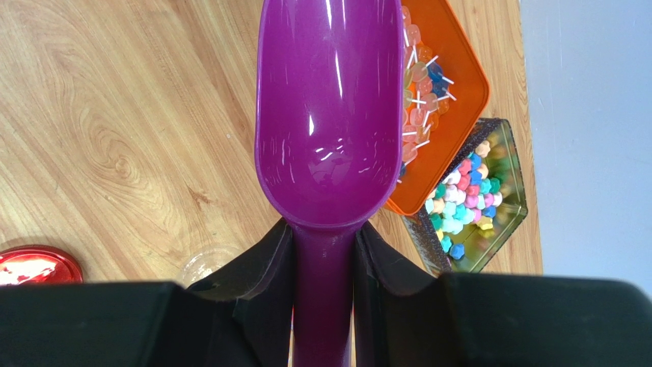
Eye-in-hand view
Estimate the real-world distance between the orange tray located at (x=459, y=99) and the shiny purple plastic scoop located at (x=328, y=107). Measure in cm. about 34.0 cm
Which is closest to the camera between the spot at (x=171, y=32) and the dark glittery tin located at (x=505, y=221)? the spot at (x=171, y=32)
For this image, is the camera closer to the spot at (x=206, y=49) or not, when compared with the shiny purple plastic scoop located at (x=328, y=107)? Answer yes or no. no
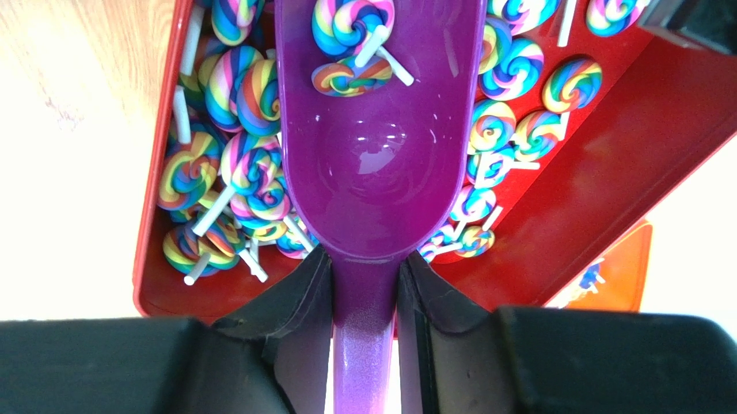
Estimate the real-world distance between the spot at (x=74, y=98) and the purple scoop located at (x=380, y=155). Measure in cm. about 12.7 cm
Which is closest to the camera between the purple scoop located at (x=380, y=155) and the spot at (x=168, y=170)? the purple scoop located at (x=380, y=155)
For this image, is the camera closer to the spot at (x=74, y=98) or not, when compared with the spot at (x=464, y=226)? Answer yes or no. yes
